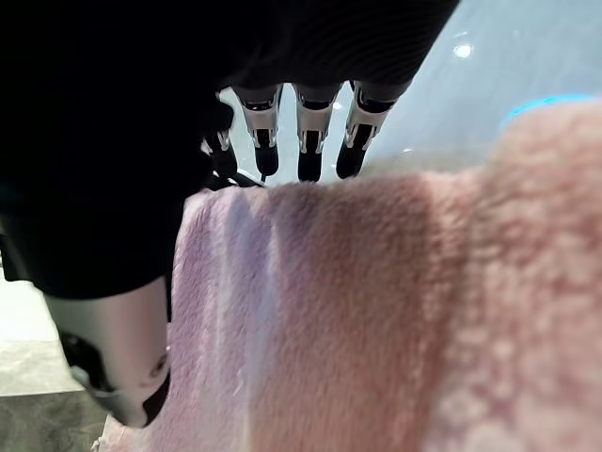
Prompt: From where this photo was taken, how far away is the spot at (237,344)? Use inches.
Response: 6.3 in from the camera.

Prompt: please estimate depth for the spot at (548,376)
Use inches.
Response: It's roughly 3.2 in from the lens.

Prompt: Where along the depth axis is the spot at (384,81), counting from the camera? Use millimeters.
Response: It's about 94 mm away.

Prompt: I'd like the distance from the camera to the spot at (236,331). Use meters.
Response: Depth: 0.160 m.

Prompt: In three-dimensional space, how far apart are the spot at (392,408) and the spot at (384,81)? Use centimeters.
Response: Around 11.9 cm.

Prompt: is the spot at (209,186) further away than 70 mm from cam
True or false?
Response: True.

